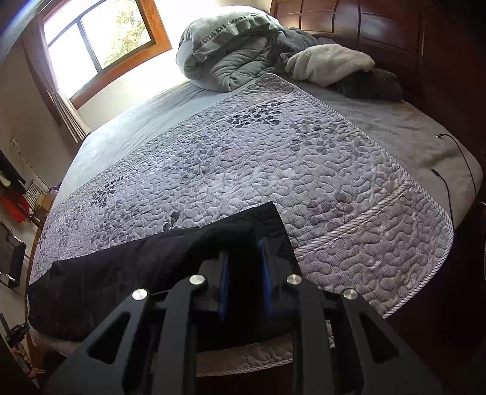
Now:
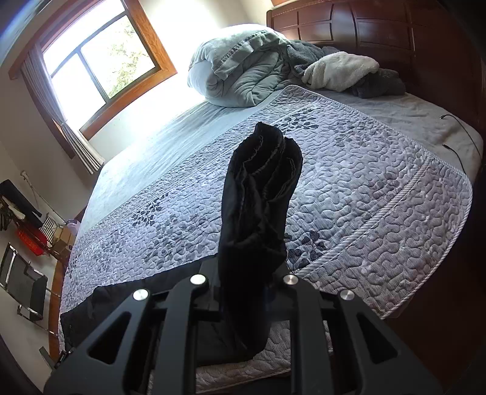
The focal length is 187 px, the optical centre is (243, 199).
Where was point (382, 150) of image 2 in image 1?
[345, 162]
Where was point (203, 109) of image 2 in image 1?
[185, 89]
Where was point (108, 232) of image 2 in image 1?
[73, 208]
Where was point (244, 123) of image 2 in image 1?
[210, 109]
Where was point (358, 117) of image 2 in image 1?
[332, 118]
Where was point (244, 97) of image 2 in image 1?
[220, 82]
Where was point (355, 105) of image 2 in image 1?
[334, 103]
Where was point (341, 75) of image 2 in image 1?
[325, 69]
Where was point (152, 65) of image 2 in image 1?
[148, 39]
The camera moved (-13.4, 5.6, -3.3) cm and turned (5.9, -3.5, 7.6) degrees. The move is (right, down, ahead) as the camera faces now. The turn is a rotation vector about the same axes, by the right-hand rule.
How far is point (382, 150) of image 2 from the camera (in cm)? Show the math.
Same point in image 1: (345, 162)
Lens distortion: too large to triangulate
Estimated depth: about 36.9 cm
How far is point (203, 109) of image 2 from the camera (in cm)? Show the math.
Same point in image 1: (185, 89)
Lens distortion: too large to triangulate
Estimated depth: about 117.5 cm
